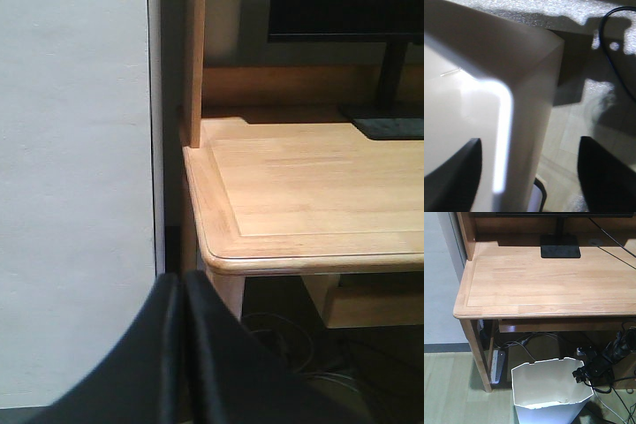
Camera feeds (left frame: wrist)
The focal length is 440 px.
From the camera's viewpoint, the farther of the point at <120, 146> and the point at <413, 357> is the point at <413, 357>.
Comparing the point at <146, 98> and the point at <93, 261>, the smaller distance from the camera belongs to the point at <146, 98>.
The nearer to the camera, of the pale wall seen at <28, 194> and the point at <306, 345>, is the pale wall seen at <28, 194>.
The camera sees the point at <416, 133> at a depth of 78.7 cm.
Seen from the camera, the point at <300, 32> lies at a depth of 71.5 cm.
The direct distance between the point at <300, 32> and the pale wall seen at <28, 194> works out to 52.5 cm.
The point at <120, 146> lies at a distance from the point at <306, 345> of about 94.6 cm.
